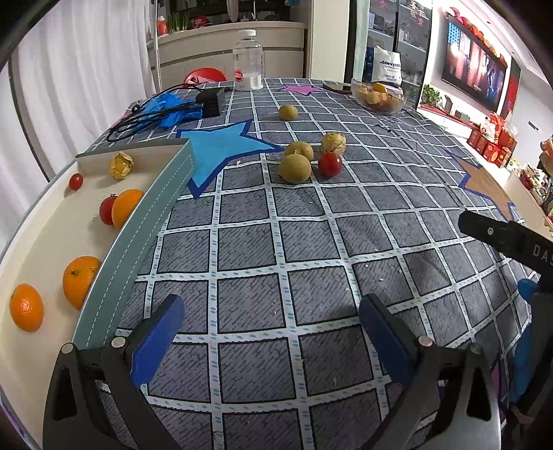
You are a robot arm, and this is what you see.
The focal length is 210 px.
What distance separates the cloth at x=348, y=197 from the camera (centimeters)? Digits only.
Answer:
17.0
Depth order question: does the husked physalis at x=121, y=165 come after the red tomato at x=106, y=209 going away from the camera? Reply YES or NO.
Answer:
YES
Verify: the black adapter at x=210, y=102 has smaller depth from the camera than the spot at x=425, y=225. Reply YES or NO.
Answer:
NO
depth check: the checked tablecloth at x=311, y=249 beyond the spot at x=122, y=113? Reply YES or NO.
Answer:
NO
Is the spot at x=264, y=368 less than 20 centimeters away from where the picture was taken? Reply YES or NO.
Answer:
YES
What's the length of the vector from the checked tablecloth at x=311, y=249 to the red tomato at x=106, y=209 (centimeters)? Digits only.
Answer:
16.5
